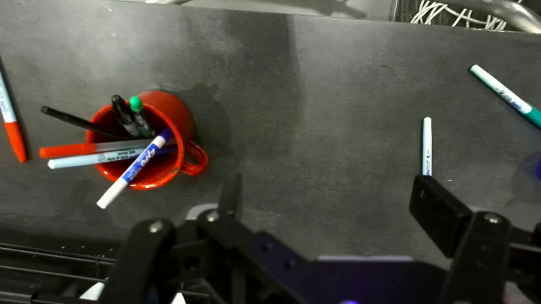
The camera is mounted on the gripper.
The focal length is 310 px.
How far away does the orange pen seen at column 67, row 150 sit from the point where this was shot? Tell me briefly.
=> Maybe 0.27 meters.
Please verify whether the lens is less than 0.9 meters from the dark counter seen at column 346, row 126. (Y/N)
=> Y
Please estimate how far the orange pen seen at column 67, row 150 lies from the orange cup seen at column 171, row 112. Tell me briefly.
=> They're about 0.10 meters apart.
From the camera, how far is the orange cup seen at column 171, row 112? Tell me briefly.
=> The camera is 0.31 meters from the orange cup seen at column 171, row 112.
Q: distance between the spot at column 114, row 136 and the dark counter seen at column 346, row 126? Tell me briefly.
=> Around 0.26 meters, point to point.
